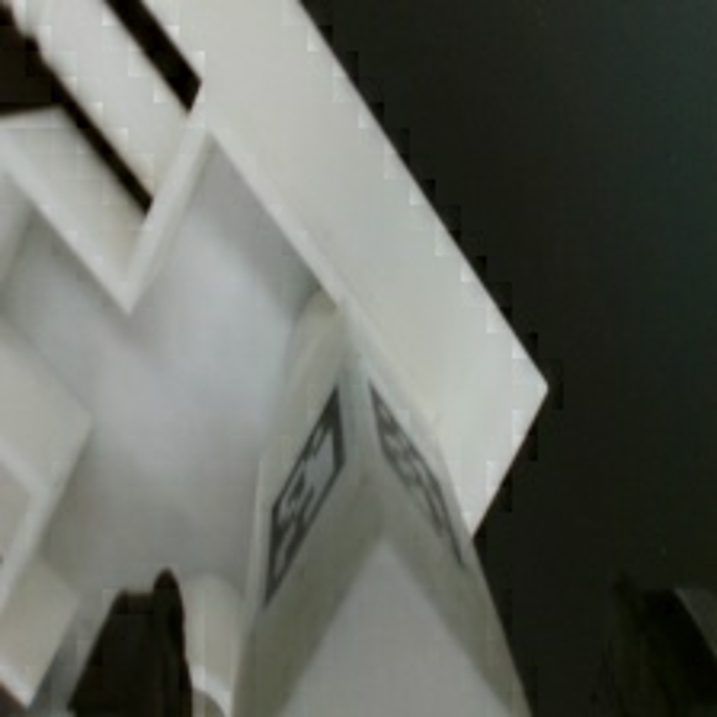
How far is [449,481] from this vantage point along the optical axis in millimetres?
114

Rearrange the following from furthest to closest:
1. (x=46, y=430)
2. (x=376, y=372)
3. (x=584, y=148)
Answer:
(x=584, y=148) > (x=46, y=430) > (x=376, y=372)

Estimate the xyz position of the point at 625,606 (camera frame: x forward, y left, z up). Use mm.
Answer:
(79, -41, -22)

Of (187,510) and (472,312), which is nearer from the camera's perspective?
(472,312)

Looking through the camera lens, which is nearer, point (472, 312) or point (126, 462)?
point (472, 312)

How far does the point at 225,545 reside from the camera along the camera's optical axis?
0.160 m

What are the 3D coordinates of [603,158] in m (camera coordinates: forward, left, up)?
(0.153, -0.072, 0.033)

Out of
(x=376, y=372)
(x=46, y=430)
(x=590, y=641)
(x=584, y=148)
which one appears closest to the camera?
(x=376, y=372)

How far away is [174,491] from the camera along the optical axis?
0.155m

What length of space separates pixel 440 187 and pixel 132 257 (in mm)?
84

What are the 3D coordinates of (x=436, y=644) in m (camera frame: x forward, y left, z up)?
(0.065, -0.009, -0.021)

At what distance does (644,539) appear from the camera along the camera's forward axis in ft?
0.583

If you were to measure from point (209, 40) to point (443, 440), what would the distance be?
78mm

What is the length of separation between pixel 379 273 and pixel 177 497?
3.05 inches

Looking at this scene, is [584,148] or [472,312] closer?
[472,312]

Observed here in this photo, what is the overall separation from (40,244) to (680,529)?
210 millimetres

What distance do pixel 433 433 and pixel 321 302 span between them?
0.120 feet

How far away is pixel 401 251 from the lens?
123mm

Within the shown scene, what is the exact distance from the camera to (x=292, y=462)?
0.104 m

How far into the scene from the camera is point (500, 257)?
0.509 ft

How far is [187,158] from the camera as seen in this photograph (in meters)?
0.115

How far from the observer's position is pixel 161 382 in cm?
14.9

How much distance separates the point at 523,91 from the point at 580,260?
0.036 m
